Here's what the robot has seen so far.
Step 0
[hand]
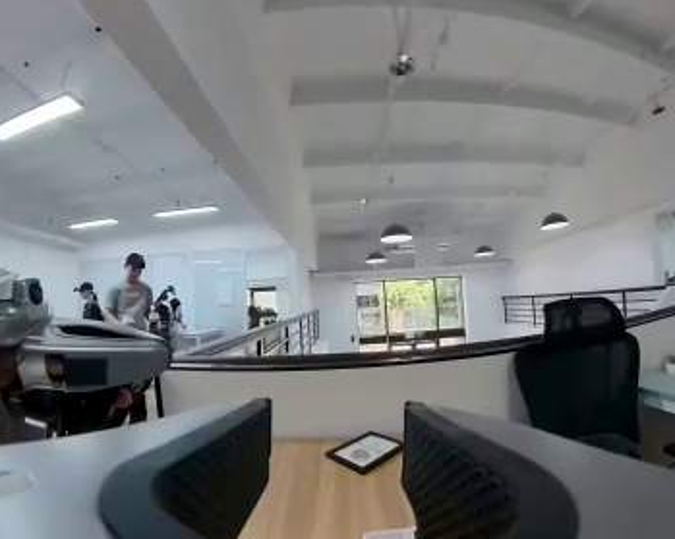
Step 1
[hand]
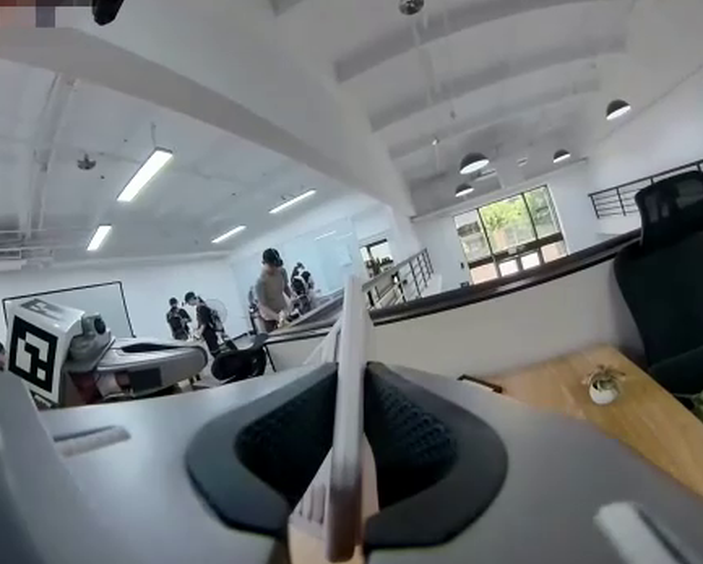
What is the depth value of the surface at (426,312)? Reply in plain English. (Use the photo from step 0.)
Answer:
That's 6.29m.
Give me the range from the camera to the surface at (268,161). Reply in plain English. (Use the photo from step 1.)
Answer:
About 4.34m.
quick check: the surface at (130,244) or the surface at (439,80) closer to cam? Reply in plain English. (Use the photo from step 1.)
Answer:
The surface at (439,80) is in front.
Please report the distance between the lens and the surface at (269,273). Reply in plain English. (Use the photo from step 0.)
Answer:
Around 5.58m.
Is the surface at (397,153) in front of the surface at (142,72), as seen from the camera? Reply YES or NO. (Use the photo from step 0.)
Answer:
NO
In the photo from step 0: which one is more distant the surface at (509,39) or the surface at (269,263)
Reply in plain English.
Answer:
It would be the surface at (269,263).
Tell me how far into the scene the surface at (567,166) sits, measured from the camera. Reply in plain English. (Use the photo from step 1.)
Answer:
Depth: 4.88m.
